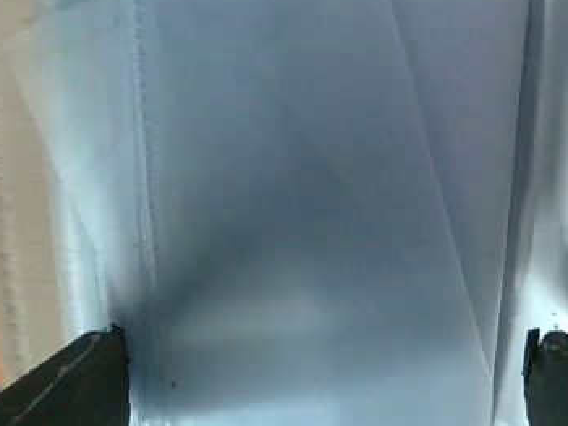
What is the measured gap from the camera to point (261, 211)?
0.091 meters

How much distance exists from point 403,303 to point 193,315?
0.105 ft

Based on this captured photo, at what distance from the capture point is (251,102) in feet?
0.281

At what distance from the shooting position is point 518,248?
0.356ft

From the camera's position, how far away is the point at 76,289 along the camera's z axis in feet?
0.322

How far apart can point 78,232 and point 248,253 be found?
25mm

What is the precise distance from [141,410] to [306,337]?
0.088 feet

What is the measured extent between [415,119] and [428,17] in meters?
0.015

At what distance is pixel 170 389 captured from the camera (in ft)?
0.325

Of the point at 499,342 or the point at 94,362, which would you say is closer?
the point at 94,362

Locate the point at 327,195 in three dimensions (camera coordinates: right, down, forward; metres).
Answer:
(0.006, -0.003, 0.092)

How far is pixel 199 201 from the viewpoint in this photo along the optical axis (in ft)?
0.294

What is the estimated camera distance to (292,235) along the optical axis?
9.3cm

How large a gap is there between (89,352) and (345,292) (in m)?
0.037

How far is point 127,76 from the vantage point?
0.083m

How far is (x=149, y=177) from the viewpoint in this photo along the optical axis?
8.8cm

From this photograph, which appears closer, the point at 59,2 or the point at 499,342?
the point at 59,2

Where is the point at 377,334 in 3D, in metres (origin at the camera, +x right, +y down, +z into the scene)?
(0.015, 0.019, 0.101)

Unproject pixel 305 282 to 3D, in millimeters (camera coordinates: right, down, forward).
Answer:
(3, 10, 96)

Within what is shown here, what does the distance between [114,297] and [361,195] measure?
38 mm
